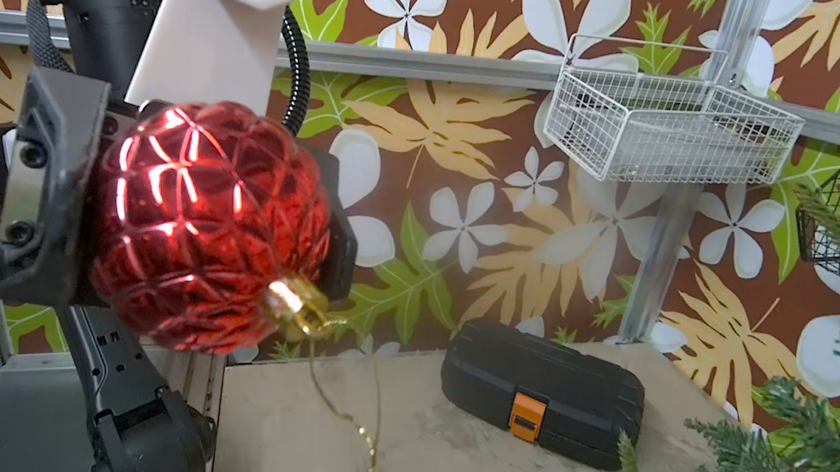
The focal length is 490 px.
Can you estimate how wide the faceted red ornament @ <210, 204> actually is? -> 4.7cm
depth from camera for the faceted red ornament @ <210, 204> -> 9.6cm
